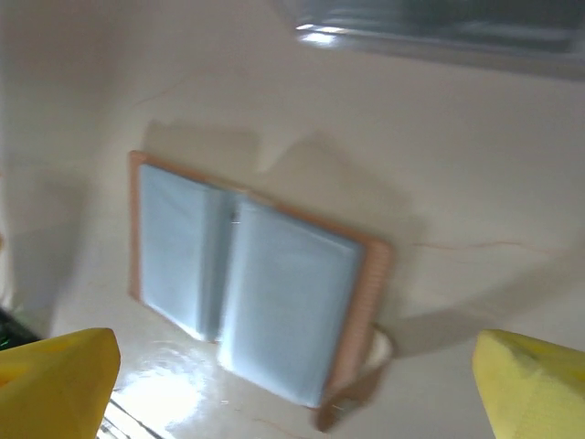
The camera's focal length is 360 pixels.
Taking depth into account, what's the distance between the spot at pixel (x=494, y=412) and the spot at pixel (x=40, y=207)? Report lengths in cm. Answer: Close to 33.2 centimetres.
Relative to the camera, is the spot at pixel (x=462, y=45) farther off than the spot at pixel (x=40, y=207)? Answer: Nope
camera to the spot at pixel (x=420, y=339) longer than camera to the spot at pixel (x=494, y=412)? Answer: Yep
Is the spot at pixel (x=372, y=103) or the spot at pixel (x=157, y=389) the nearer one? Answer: Pretty sure it's the spot at pixel (x=372, y=103).
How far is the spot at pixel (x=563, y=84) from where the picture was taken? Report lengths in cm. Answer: Around 10.7 centimetres.
